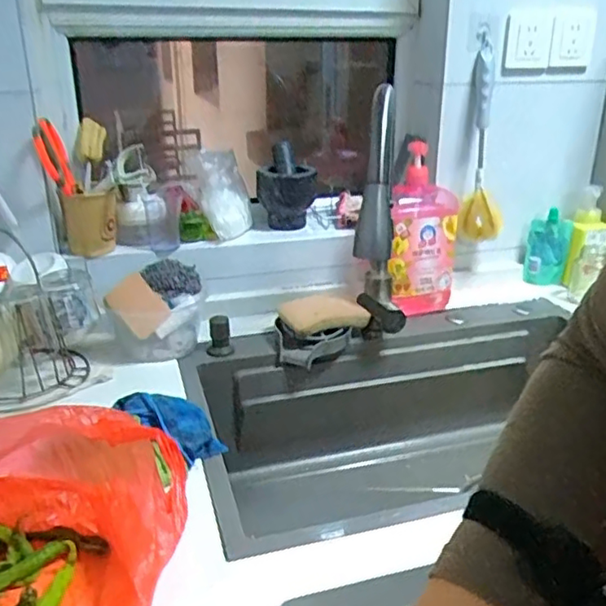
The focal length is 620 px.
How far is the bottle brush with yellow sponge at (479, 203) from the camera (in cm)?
105.8
